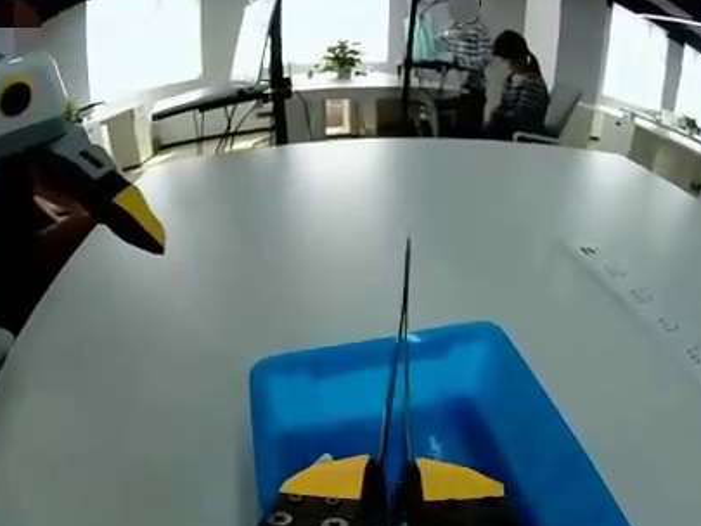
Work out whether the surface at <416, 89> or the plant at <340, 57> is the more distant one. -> plant at <340, 57>
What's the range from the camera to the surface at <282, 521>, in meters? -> 0.064
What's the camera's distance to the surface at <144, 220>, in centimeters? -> 19.0
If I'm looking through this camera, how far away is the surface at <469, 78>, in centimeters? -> 205.9
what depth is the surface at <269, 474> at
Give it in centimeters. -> 11.4
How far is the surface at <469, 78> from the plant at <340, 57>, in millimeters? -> 1223
